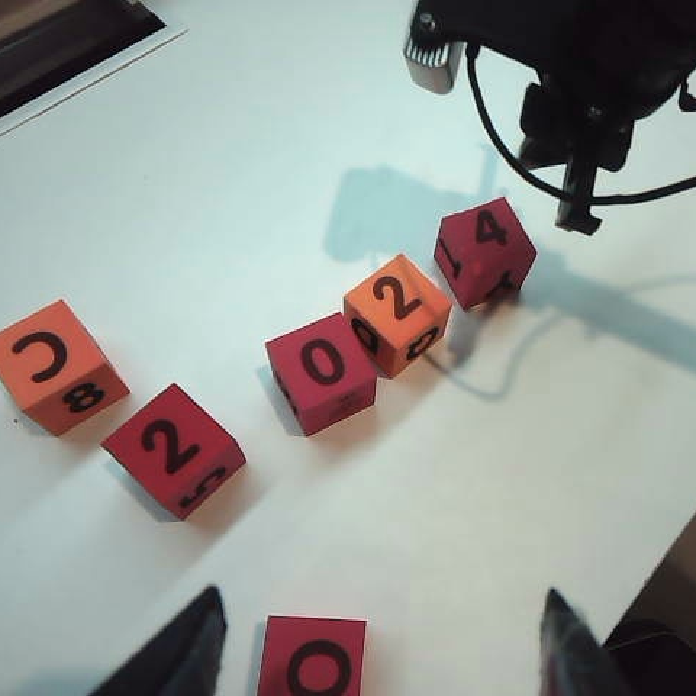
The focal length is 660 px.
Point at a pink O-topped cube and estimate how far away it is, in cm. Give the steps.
Pixel: (315, 660)
Opposite edges: (261, 655), (363, 659)
Apparent size = √((363 - 261)² + (659 - 655)²) = 102 px
Actual size ≈ 5.1 cm
Distance from the camera = focal length × actual size / apparent size = 660 × 5.1 / 102 = 33.0 cm
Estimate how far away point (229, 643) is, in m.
0.375
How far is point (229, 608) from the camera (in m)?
0.382
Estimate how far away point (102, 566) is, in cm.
38.2
